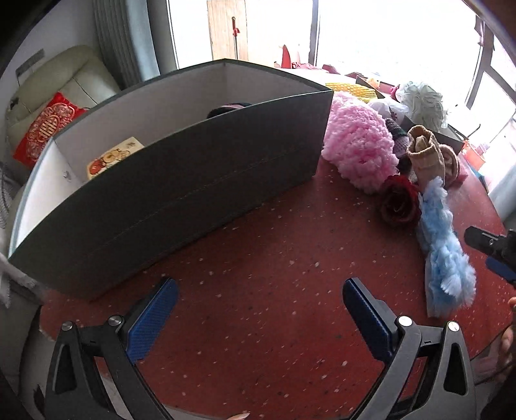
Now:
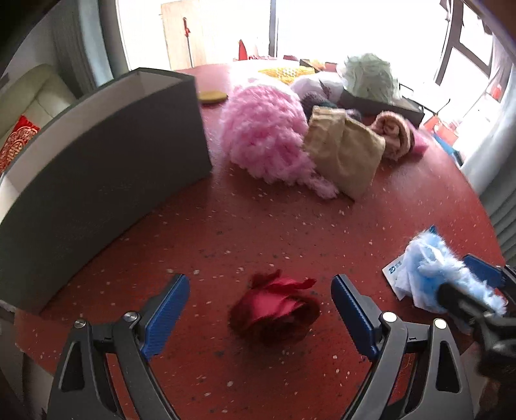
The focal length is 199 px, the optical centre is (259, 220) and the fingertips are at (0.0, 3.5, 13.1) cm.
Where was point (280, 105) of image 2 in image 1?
[382, 129]
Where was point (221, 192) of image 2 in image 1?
[328, 195]
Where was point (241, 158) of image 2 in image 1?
[351, 170]
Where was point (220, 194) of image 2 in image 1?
[328, 198]
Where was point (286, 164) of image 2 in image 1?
[384, 181]
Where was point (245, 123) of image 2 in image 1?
[359, 141]
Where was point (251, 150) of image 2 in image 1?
[362, 166]
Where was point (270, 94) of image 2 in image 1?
[373, 118]
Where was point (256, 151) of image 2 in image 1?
[367, 167]
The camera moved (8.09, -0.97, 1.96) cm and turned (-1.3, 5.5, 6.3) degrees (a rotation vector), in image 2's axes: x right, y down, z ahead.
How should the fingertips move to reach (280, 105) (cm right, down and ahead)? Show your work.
Match in image 1: (382, 129)
Lens distortion: too large to triangulate
Estimated depth ≈ 15.1 cm
Right of the camera ≈ 1.8 cm
Down from the camera ≈ -10.0 cm
From the fingertips = (right, down, depth) - fingertips = (1.8, -10.0, 15.1) - (0.0, 3.5, 13.1) = (1.8, -13.5, 2.0) cm
Between the fingers? no
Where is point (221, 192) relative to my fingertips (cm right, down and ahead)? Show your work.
Match in image 1: (328, 195)
Lens distortion: small
Corrected for the turn = (328, 195) rotated by (1.3, -5.5, -6.3) degrees = (304, 185)
Disparity in x = 304 - 221 = 83 px
Pixels from centre = 304 - 259 = 45 px
Depth = (focal length · move right - pixels from centre · move ahead) / disparity = (199 · 8.09 - 45 · 1.96) / 83 = (1609.91 - 88.2) / 83 = 1521.71 / 83 = 18.3 cm
Right of the camera ≈ -3.6 cm
Down from the camera ≈ -2.7 cm
From the fingertips = (right, down, depth) - fingertips = (-3.6, -2.7, 18.3) - (0.0, 3.5, 13.1) = (-3.6, -6.2, 5.2) cm
Between the fingers? no
